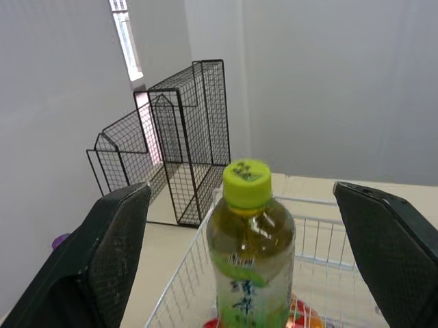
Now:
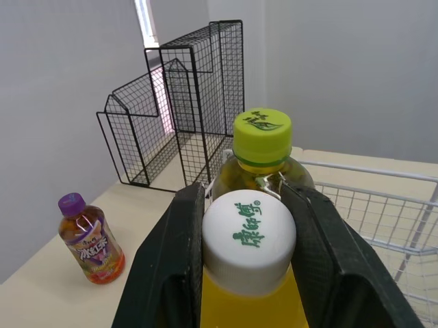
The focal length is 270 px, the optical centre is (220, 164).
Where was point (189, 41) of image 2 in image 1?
[175, 83]
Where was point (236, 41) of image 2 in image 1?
[218, 78]
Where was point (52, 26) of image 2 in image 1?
[44, 72]
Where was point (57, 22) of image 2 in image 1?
[48, 68]
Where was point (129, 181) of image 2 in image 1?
hidden
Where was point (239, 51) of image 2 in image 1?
[222, 87]
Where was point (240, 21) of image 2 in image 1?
[221, 60]
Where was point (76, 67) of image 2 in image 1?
[66, 108]
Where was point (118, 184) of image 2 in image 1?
hidden
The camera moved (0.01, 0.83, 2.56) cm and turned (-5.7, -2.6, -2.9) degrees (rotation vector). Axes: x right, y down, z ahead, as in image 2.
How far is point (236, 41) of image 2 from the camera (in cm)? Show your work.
Same point in image 1: (218, 78)
Lens distortion: small
Corrected for the turn = (218, 78) rotated by (5.7, 2.6, 2.9) degrees = (236, 48)
Disparity in y = 48 - 41 = 7 px, too small to triangulate
Depth: about 65.4 cm
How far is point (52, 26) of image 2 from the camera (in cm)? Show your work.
Same point in image 1: (44, 72)
Lens distortion: small
Corrected for the turn = (44, 72) rotated by (5.7, 2.6, 2.9) degrees = (60, 35)
Disparity in y = 35 - 26 = 9 px, too small to triangulate
Depth: about 57.8 cm
